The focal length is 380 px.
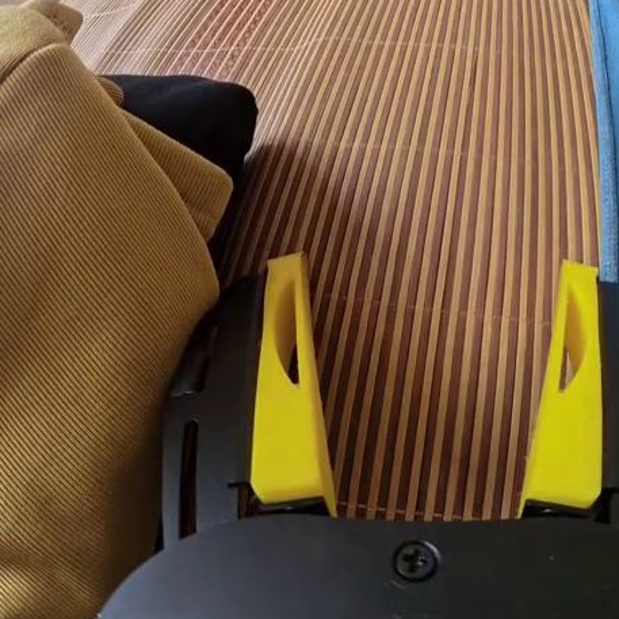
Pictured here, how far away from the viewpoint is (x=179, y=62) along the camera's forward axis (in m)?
0.264

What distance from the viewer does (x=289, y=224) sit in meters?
0.203

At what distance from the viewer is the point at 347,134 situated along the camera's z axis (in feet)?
0.684

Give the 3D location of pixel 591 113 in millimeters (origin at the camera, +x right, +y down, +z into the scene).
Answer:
(170, -124, 172)

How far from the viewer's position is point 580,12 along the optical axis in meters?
0.195

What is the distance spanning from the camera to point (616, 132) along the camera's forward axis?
0.541 ft

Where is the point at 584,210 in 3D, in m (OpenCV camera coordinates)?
(0.145, -0.052, 0.162)

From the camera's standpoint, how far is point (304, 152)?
0.698 feet

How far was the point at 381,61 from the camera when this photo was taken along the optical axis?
0.208m

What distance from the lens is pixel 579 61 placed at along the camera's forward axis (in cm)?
18.2

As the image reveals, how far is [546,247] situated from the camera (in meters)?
0.161

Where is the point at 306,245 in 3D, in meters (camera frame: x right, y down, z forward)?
(-0.002, -0.032, 0.197)
